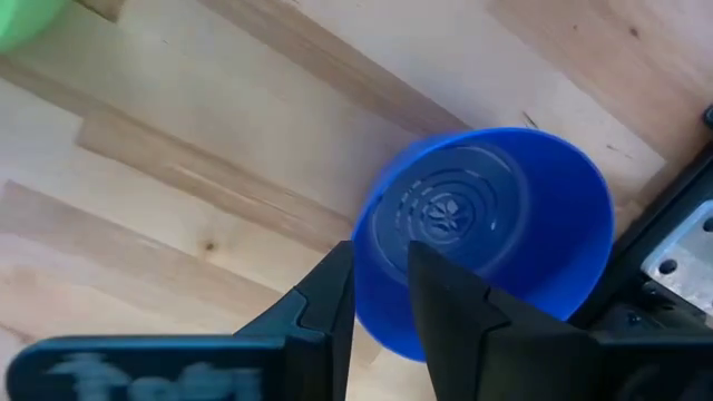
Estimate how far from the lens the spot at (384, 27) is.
Roughly 15.4cm from the viewpoint.
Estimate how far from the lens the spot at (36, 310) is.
Roughly 19.2cm from the viewpoint.
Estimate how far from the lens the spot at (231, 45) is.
Roughly 15.1cm from the viewpoint.
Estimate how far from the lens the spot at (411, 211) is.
Roughly 19.2cm from the viewpoint.
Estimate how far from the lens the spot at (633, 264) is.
Roughly 20.0cm from the viewpoint.
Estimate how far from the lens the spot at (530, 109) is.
Roughly 17.4cm from the viewpoint.
